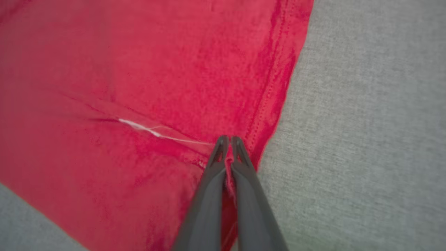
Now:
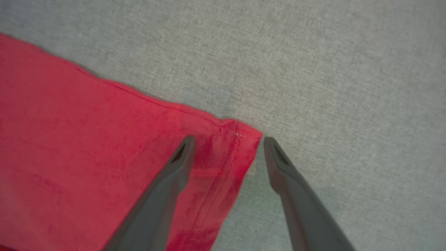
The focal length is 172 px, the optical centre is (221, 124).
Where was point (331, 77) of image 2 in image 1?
[377, 10]
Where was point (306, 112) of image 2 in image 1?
[365, 35]
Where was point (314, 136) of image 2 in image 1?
[381, 53]
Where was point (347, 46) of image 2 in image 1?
out of view
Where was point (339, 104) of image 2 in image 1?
[395, 28]
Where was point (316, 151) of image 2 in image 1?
[390, 66]
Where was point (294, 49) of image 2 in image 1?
out of view
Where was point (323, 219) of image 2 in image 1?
on the gripper
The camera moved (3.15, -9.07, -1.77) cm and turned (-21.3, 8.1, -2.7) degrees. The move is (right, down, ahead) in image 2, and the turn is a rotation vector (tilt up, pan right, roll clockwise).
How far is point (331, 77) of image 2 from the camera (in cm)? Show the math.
Same point in image 1: (377, 10)
Lens distortion: too large to triangulate
Estimated depth ≈ 11.7 cm
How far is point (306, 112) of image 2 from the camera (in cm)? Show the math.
Same point in image 1: (365, 35)
Lens distortion: too large to triangulate
Estimated depth ≈ 11.7 cm
